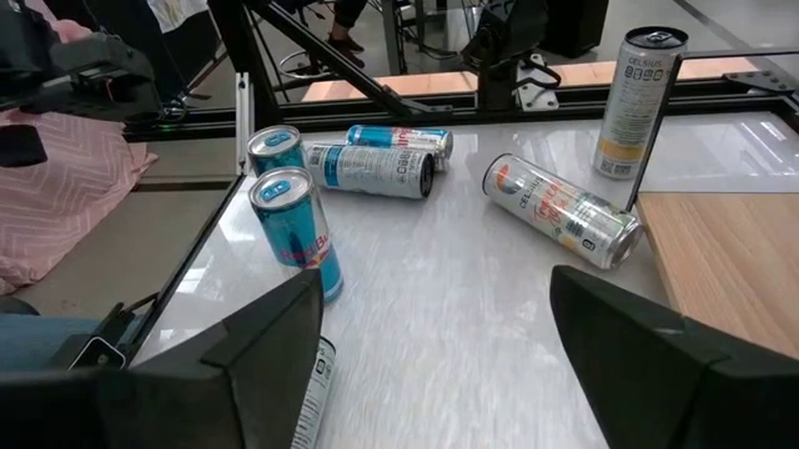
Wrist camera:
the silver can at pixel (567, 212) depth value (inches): 15
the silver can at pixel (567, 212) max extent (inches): 6
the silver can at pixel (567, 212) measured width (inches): 2
